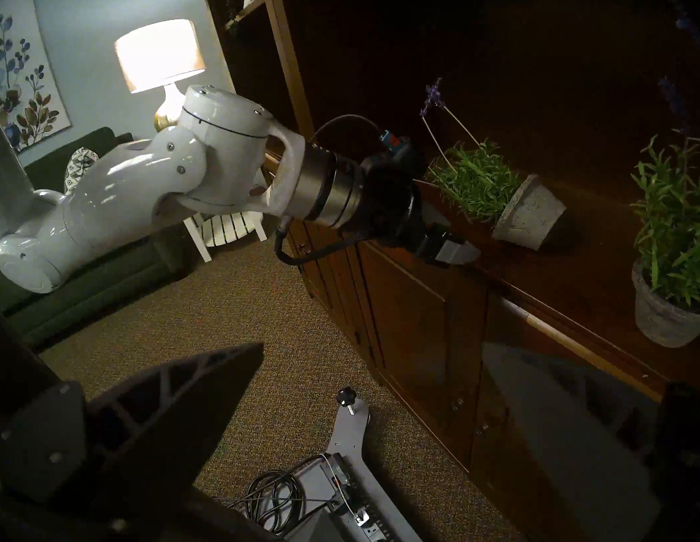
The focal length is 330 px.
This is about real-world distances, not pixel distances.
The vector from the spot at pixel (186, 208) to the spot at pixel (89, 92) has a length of 107.0 inches.
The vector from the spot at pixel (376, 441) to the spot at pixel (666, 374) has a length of 35.7 inches.
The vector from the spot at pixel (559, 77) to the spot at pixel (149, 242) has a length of 79.3 inches.
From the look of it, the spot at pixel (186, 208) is 11.1 inches from the camera.
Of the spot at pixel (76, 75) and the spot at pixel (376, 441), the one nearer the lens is the spot at pixel (376, 441).
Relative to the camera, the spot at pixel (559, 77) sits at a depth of 17.1 inches.
